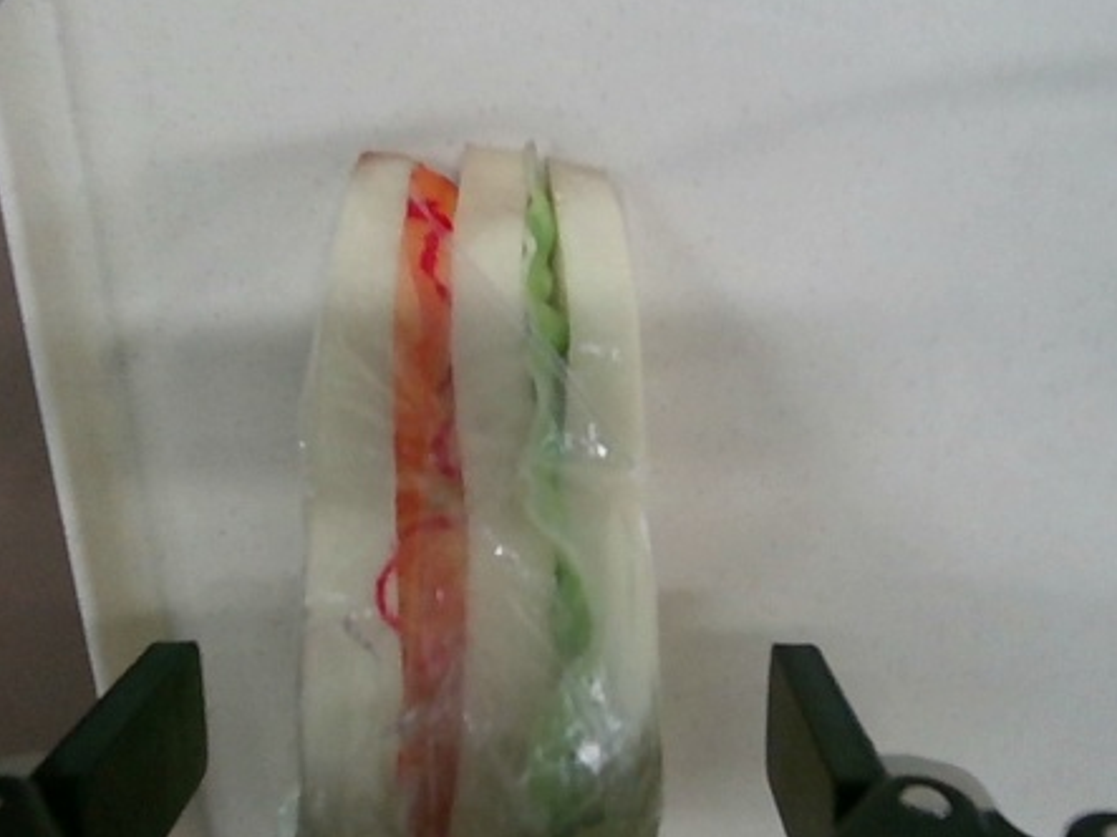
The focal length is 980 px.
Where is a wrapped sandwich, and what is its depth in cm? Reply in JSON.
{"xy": [477, 558], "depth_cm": 13.5}
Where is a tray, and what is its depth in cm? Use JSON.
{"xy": [961, 107], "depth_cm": 17.0}
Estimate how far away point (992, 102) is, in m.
0.170
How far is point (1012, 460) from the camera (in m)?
0.181
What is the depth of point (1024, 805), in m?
0.194
